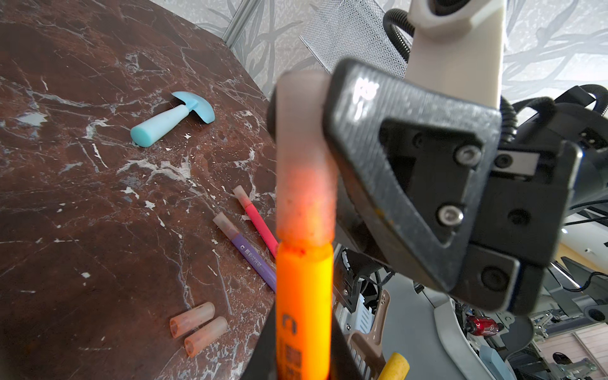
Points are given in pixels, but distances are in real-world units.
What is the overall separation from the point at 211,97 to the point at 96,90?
0.693 feet

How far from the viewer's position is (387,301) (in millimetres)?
369

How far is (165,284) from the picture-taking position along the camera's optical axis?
8.13 inches

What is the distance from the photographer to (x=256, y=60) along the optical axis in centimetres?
77.7

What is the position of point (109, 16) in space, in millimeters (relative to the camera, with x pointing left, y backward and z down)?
(340, -374, -284)

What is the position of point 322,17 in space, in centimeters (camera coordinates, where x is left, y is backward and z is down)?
(-5.4, -60.4, -45.5)

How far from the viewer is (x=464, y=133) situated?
0.232 feet

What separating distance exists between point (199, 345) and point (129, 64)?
397mm

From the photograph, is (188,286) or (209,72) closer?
(188,286)

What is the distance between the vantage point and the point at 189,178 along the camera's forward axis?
298mm

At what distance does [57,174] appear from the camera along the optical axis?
0.195m

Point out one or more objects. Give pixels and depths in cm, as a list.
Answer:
- orange pen (302, 313): 5.3 cm
- purple pen (253, 259): 28.5 cm
- pale pen cap (304, 157): 4.6 cm
- red-pink pen (260, 223): 33.1 cm

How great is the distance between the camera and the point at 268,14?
0.724 meters

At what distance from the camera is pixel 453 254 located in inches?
2.91

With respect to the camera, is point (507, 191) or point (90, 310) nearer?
point (507, 191)

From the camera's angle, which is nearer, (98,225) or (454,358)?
(98,225)

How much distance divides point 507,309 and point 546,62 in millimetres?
749

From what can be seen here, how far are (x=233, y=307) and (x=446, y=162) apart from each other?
0.248 m
